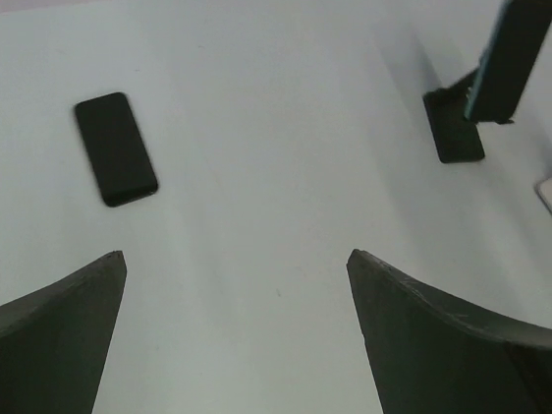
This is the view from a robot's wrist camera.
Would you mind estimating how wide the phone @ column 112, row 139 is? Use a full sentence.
To grasp the phone @ column 112, row 139, the gripper must open about 7.0 cm.
